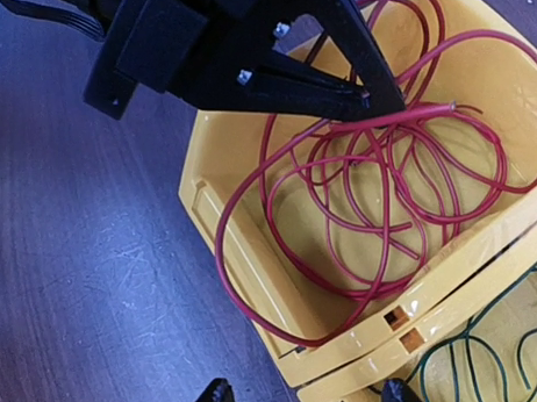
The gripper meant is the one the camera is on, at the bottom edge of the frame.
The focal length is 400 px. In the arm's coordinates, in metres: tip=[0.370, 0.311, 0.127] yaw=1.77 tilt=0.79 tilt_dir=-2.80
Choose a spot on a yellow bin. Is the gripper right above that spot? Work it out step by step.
Yellow bin: at (489, 76)
Spot straight below the gripper: (327, 378)
Error right in the image ~ 0.090 m
Error up in the image ~ 0.137 m
Image right, in the arm's axes = (cos(yaw), sin(yaw)) = (cos(1.77), sin(1.77)) = (-0.198, 0.980)
Image up, in the arm's axes = (-sin(yaw), cos(yaw)) = (-0.980, -0.198)
Move = error right * image right + error up * image up = 0.090 * (-0.198, 0.980) + 0.137 * (-0.980, -0.198) = (-0.152, 0.061) m
Target = tip + move = (0.370, 0.311) + (-0.152, 0.061) = (0.218, 0.372) m
Distance to move = sqrt((-0.152)**2 + 0.061**2) = 0.164 m
Lined up (within 0.02 m)? 0.164 >= 0.02, so no
